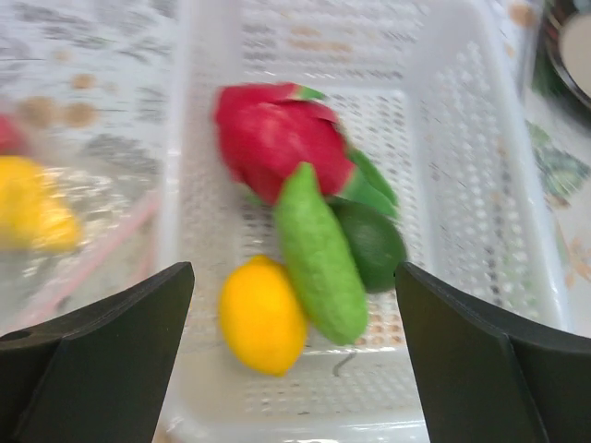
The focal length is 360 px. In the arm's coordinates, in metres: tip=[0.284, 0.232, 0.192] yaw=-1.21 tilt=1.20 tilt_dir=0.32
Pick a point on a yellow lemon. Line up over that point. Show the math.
Yellow lemon: at (261, 314)
Going straight down, the gripper lands at: (278, 303)
Error right in the image: about -0.012 m
Error up in the image: about -0.007 m
Image right, in the arm's axes = (cos(yaw), sin(yaw)) = (cos(-1.21), sin(-1.21)) = (0.353, -0.936)
Image up, in the arm's axes = (-sin(yaw), cos(yaw)) = (0.936, 0.353)
Move = error right * image right + error up * image up = -0.012 * (0.353, -0.936) + (-0.007) * (0.936, 0.353) = (-0.011, 0.009) m
Goal = tip + move = (0.284, 0.232) + (-0.011, 0.009) = (0.273, 0.241) m
Distance to move = sqrt((-0.011)^2 + 0.009^2) = 0.014 m
Lined up before moving (within 0.02 m)? 0.014 < 0.02, so yes
